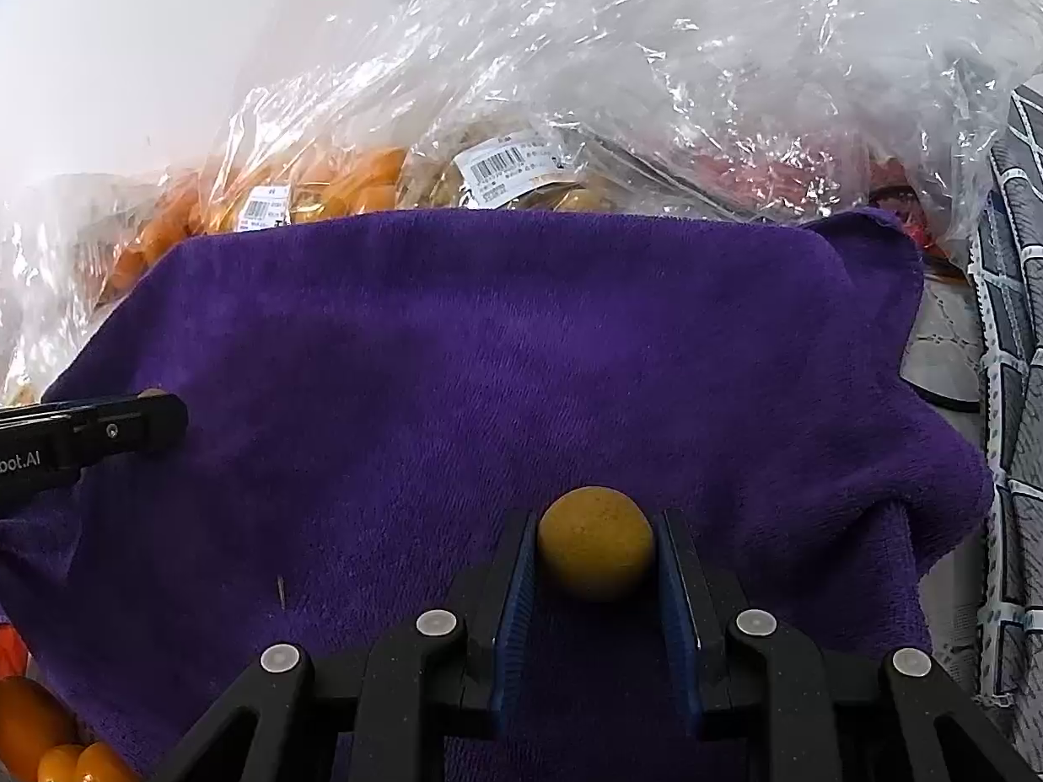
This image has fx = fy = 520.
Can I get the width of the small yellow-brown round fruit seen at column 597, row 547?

approx. 2.3 centimetres

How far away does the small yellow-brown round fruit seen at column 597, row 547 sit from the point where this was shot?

approx. 10.2 centimetres

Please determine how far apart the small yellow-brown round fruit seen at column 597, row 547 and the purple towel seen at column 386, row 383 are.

approx. 10.8 centimetres

